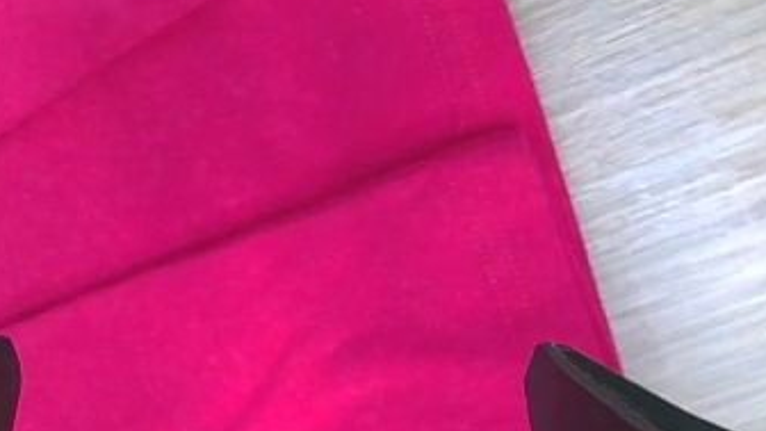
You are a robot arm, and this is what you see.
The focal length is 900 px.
**Question:** aim check on the red cloth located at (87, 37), tolerance 3 centimeters
Write 1 for yes and 0 for no.
**Answer:** 0

